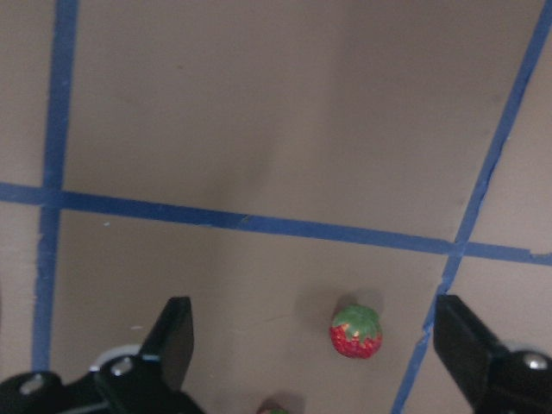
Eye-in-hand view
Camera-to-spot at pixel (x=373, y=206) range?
About 23.8 cm from the camera.

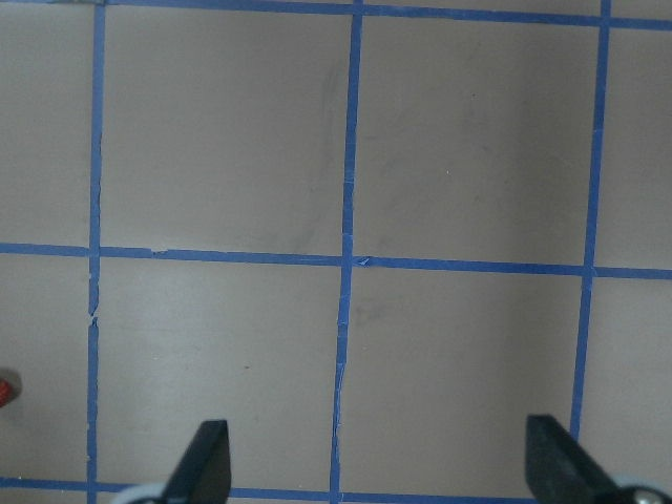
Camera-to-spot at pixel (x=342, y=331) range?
About 47.9 cm from the camera.

